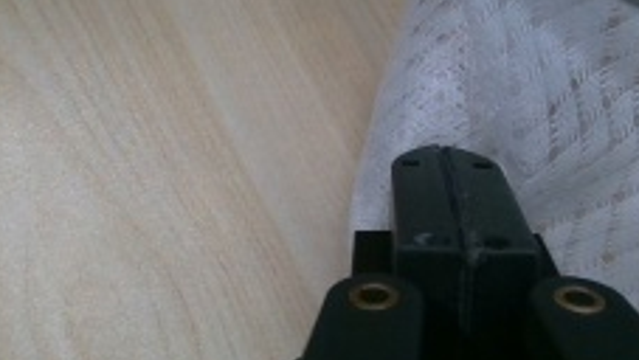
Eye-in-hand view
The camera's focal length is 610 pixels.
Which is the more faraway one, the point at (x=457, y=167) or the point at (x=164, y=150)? The point at (x=164, y=150).
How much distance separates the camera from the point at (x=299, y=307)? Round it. Roughly 0.11 metres.
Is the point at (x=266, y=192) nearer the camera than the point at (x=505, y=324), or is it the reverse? The point at (x=505, y=324).
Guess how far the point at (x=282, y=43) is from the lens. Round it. Roughly 0.13 metres.
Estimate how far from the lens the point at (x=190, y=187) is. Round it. Roughly 0.12 metres.
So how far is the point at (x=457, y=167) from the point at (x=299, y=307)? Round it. Roughly 0.04 metres.
